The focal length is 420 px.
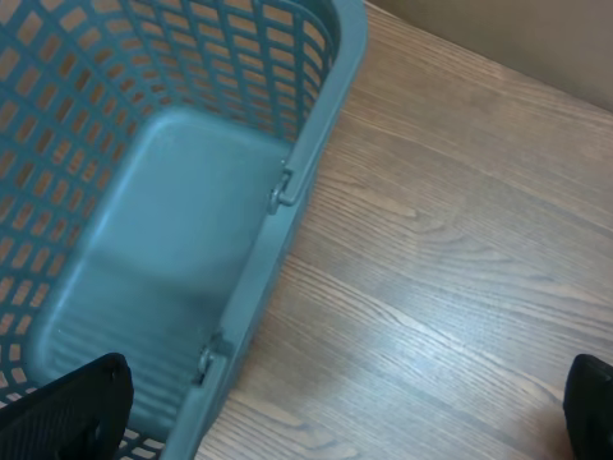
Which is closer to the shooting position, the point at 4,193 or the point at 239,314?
the point at 239,314

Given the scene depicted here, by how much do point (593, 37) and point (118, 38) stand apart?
1.744 feet

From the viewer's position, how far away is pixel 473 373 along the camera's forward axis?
0.47 m

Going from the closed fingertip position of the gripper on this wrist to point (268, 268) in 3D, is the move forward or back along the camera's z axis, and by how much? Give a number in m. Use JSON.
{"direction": "forward", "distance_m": 0.116}

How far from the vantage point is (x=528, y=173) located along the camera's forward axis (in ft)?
1.72

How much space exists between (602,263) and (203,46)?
522 millimetres

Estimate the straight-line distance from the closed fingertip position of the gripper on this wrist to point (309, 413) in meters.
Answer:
0.42

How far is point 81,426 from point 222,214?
1.465ft

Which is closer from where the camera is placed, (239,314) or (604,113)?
(239,314)

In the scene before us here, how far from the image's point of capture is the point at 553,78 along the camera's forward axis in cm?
54.6

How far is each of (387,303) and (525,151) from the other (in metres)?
0.28

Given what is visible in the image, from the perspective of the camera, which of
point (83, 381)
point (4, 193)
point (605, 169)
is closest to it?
point (83, 381)

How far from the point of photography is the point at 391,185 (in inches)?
21.00

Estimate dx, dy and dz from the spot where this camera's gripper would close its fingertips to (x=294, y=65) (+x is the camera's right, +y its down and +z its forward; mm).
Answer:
(-17, -173, 258)

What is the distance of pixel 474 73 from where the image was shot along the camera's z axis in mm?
565

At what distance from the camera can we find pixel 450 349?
0.48m

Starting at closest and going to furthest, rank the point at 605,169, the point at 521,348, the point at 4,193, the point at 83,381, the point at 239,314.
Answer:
1. the point at 83,381
2. the point at 239,314
3. the point at 4,193
4. the point at 521,348
5. the point at 605,169

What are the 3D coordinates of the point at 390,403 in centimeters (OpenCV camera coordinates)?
(9.7, 20.0, 47.0)

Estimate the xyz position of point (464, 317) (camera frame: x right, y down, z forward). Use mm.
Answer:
(191, 106, 486)

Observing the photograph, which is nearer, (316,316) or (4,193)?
(4,193)

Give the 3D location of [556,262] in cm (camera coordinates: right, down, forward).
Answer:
(31.3, 4.1, 49.3)

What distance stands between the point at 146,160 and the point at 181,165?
0.05m

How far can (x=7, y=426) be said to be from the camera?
6.6cm

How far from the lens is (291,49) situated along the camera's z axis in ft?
1.09

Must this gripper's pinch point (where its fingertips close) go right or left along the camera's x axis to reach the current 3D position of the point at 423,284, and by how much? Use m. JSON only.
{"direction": "right", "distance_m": 0.137}

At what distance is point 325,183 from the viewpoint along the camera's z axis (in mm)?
541

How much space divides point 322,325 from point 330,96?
33.0cm
